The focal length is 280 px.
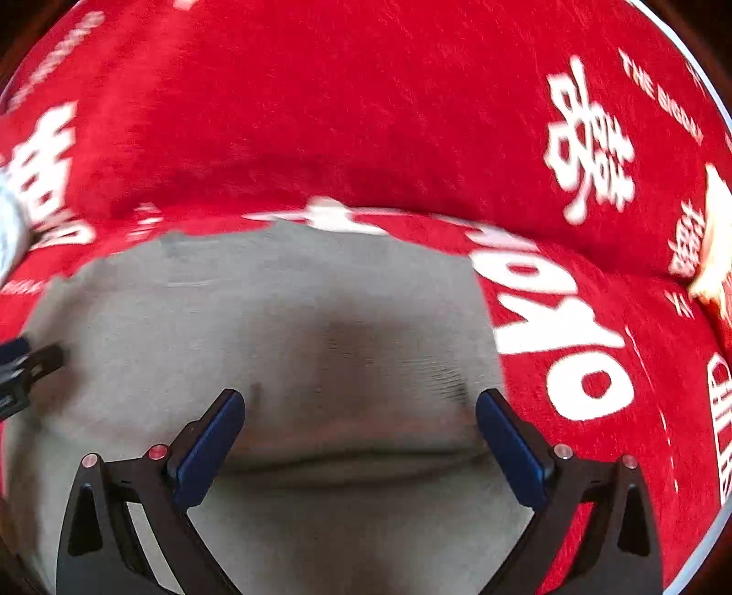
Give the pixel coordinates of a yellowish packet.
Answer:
[713,247]

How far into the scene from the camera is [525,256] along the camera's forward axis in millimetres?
272

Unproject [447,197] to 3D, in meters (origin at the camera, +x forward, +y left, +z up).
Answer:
(0.261, -0.088, 0.117)

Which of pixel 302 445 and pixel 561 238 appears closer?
pixel 302 445

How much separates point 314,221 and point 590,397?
0.983 ft

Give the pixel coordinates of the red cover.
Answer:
(366, 114)

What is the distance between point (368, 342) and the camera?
0.539 feet

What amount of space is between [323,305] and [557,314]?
205 millimetres

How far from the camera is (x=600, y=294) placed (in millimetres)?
250

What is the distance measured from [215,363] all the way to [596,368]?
11.21 inches

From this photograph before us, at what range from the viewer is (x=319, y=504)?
0.343 feet

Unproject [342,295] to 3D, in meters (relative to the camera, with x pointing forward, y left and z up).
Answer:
(0.188, 0.012, 0.011)

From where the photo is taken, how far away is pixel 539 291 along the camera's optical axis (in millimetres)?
230

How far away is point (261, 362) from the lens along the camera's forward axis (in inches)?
5.99

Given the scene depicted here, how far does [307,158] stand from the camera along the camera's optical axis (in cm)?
23.1

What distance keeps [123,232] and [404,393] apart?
1.380ft

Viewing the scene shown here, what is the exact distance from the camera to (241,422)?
0.107m

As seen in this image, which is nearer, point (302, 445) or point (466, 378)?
point (302, 445)
